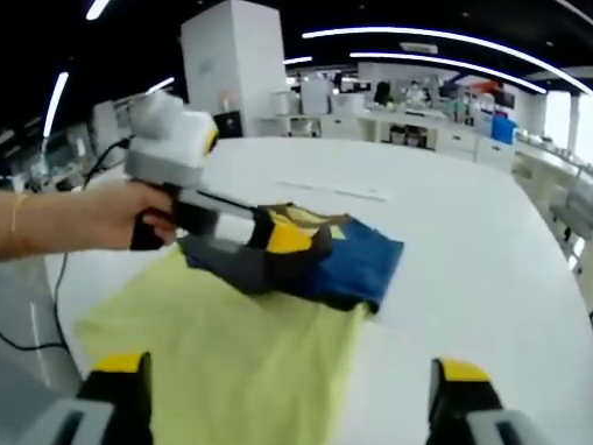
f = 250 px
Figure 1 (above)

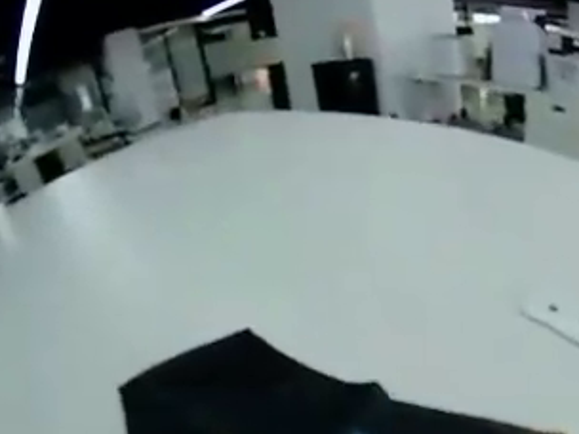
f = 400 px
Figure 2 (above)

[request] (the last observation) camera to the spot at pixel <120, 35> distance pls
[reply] 5005 millimetres.
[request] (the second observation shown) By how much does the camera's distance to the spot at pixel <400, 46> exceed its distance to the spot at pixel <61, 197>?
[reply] 1443 millimetres.
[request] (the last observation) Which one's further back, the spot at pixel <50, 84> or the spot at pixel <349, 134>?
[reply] The spot at pixel <50, 84>.
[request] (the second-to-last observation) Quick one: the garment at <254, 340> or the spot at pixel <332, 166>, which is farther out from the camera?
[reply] The spot at pixel <332, 166>.
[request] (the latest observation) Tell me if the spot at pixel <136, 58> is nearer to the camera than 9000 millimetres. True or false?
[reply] True.
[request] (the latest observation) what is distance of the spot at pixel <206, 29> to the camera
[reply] 5404 millimetres.
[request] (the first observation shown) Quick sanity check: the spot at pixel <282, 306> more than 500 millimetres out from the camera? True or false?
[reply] False.
